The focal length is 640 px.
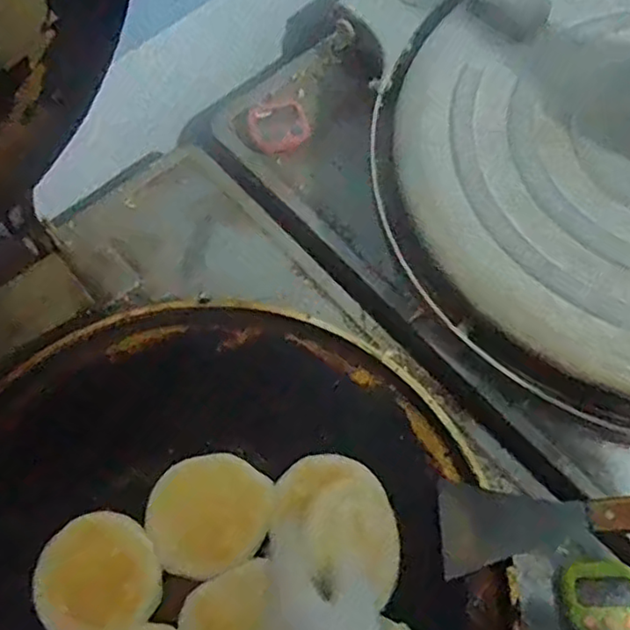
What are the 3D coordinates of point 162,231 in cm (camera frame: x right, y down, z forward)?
(-18.3, -10.0, 76.0)

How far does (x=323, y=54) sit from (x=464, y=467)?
553 mm

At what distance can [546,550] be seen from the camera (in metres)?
0.602

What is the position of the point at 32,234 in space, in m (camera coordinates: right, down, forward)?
(-0.300, -0.086, 0.676)

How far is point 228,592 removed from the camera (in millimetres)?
553

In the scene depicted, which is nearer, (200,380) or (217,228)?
(200,380)

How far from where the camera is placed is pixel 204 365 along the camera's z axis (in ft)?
2.150

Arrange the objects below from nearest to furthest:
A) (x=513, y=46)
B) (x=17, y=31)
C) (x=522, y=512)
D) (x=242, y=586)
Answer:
(x=17, y=31) < (x=242, y=586) < (x=522, y=512) < (x=513, y=46)

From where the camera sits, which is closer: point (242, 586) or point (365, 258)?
point (242, 586)

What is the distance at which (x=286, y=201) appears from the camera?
0.763m

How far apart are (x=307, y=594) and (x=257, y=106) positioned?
583 mm

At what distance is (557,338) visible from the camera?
0.577 meters

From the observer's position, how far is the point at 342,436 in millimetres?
635

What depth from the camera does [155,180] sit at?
0.793m

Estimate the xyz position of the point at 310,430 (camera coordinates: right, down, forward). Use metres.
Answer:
(-0.004, 0.117, 0.642)

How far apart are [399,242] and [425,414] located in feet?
0.567

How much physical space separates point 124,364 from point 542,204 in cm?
44.8

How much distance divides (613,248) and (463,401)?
21.0cm

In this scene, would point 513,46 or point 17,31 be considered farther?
point 513,46

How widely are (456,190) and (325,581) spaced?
39.1 centimetres

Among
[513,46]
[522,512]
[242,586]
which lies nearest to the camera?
[242,586]

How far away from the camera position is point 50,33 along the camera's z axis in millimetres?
492

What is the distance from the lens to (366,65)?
0.770 meters
